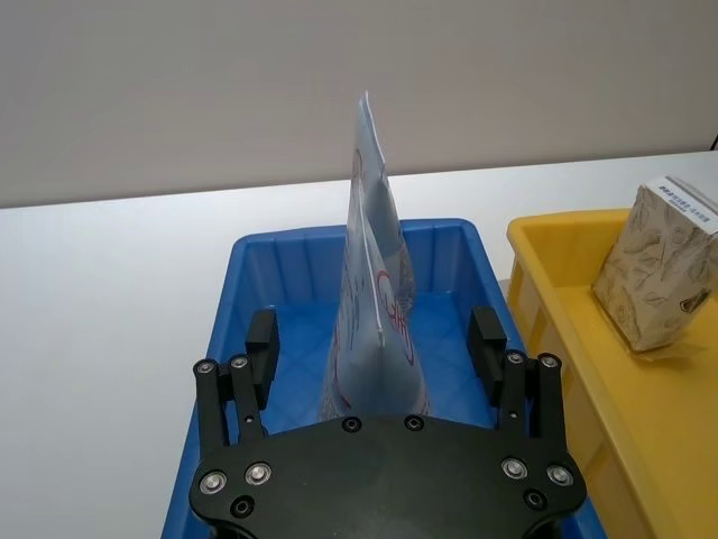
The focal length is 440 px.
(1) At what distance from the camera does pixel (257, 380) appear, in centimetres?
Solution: 15.4
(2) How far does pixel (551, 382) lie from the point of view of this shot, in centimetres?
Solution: 15.0
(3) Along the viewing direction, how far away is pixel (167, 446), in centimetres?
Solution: 29.7
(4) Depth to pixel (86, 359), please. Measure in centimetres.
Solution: 34.5
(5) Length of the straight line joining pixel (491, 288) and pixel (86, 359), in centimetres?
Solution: 31.3
